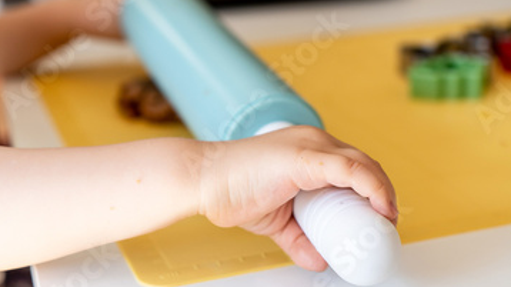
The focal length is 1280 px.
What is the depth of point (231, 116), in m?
0.746
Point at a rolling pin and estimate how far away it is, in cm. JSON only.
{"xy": [244, 113], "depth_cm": 74.2}
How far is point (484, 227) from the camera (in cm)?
73.0
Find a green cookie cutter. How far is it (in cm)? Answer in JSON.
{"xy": [450, 77], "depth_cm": 88.7}
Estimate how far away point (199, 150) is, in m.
0.692
